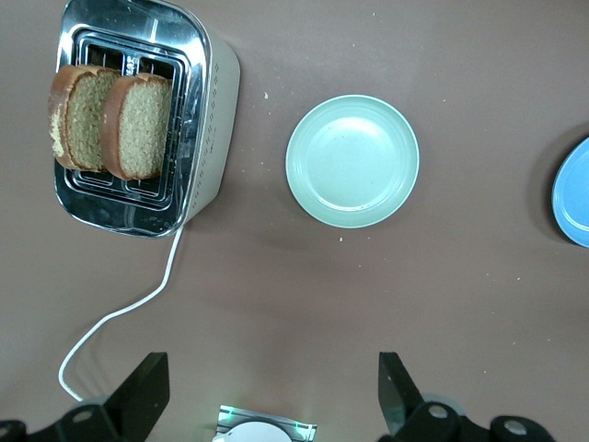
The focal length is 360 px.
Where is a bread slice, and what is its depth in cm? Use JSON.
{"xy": [133, 133], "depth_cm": 34.7}
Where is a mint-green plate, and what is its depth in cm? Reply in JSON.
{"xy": [352, 154], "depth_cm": 54.5}
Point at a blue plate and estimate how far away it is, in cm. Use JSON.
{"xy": [571, 184], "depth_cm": 54.3}
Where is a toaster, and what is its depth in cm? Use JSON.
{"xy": [156, 37], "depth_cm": 34.3}
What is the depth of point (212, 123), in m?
0.41
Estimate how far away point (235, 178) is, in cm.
56.6
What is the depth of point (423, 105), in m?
0.53
